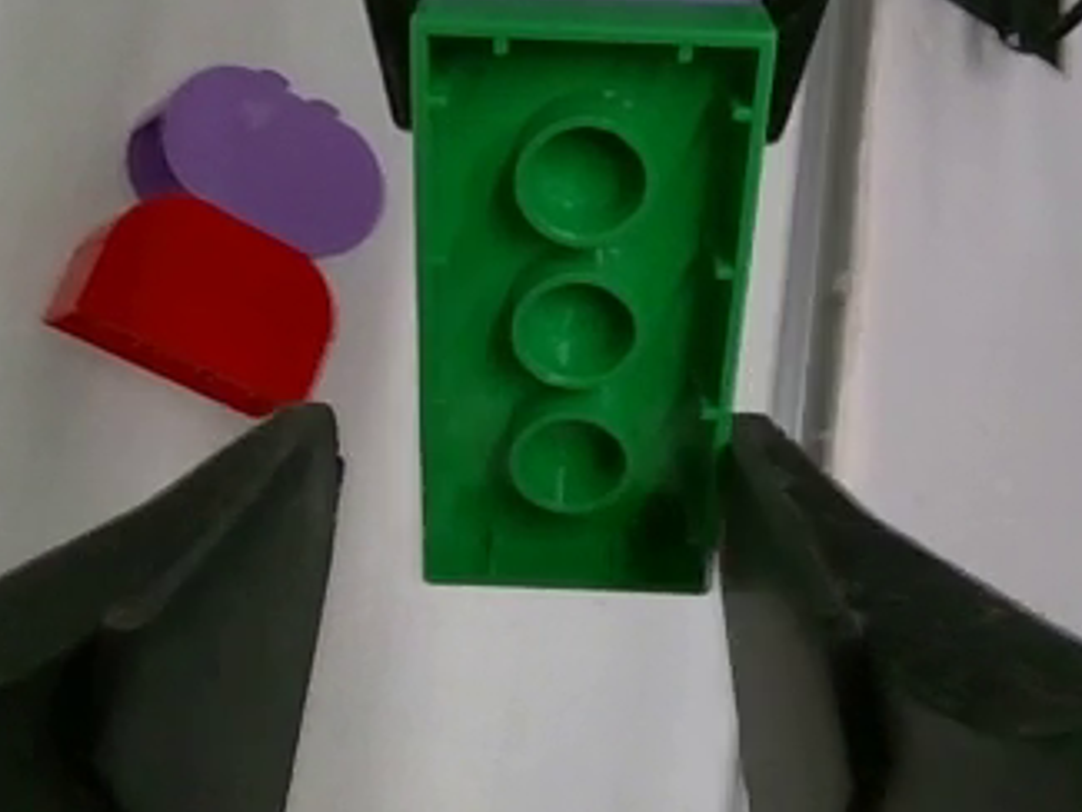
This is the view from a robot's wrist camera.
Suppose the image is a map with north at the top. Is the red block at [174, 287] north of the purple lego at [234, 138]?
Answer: No.
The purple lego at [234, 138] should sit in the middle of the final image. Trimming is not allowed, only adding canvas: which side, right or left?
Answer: Left.
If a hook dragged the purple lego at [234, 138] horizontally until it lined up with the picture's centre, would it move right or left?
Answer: Right.
